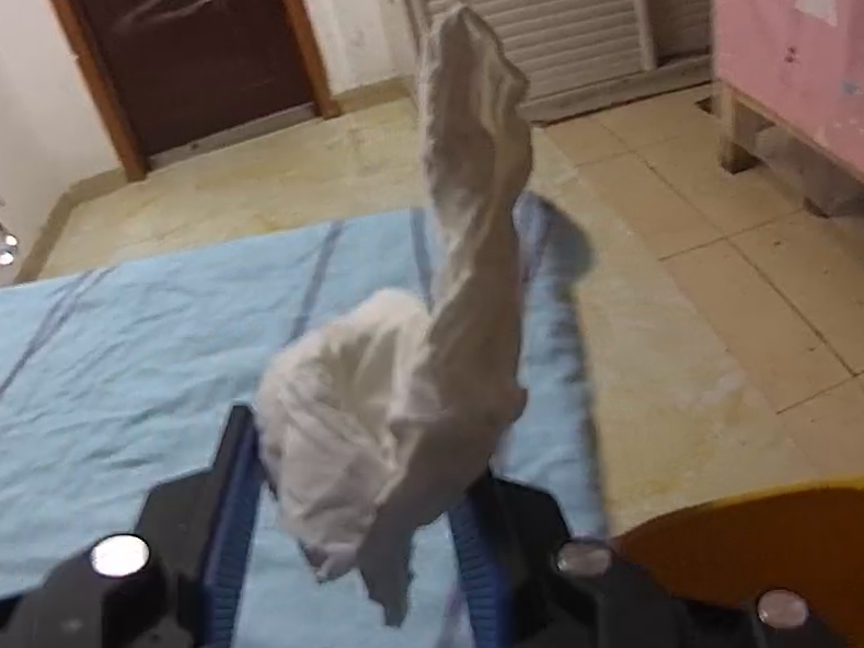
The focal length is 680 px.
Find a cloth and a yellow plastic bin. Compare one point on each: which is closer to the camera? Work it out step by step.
Cloth: at (390, 430), depth: about 9.1 cm
Yellow plastic bin: at (828, 533), depth: about 26.3 cm
Compare the depths: 9.1 < 26.3
Closer: cloth
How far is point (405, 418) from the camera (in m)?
0.090
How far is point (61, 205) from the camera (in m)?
2.608
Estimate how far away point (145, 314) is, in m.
0.338
